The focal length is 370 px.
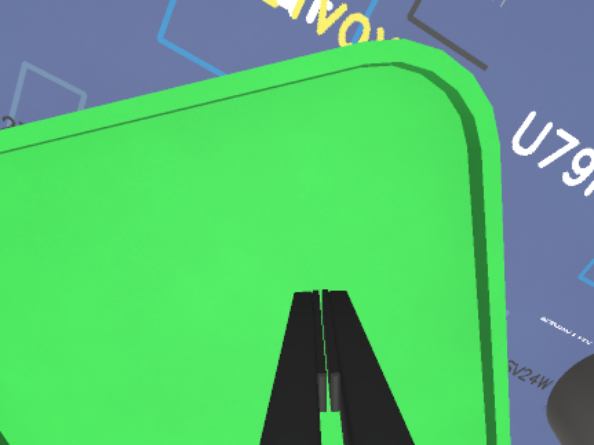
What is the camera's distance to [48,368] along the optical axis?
134 mm

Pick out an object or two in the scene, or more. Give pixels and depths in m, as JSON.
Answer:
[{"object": "tray", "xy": [177, 302], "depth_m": 0.126}]

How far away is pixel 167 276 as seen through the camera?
12.3 centimetres

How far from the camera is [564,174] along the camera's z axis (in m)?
0.116

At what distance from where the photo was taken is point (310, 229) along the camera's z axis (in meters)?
0.118

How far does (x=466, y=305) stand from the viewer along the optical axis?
0.414ft

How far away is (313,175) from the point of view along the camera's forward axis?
0.114 m

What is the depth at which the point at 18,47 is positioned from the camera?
107 mm

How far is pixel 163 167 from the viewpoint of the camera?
113 mm
